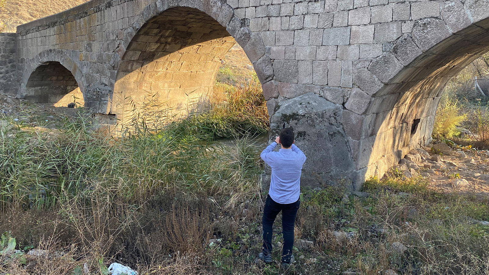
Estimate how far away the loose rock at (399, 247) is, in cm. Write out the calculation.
Endpoints: (390, 248), (407, 248)
True span ≈ 14.9 cm
Span in pixels = 407 − 390 = 17 px
Focal length ≈ 370 px
Depth = focal length × true span / span in pixels = 370 × 14.9 / 17 = 324.3 cm
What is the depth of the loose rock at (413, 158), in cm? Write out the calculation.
Endpoints: (405, 154), (421, 161)
True span ≈ 28.4 cm
Span in pixels = √((421 − 405)² + (161 − 154)²) = 17 px
Depth = focal length × true span / span in pixels = 370 × 28.4 / 17 = 618.1 cm
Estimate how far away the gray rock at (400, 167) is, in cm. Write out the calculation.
Endpoints: (392, 168), (407, 167)
True span ≈ 22.9 cm
Span in pixels = √((407 − 392)² + (168 − 167)²) = 15 px
Depth = focal length × true span / span in pixels = 370 × 22.9 / 15 = 564.9 cm
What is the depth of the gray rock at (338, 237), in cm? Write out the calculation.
Endpoints: (332, 234), (346, 234)
True span ≈ 13.9 cm
Span in pixels = 346 − 332 = 14 px
Depth = focal length × true span / span in pixels = 370 × 13.9 / 14 = 367.4 cm
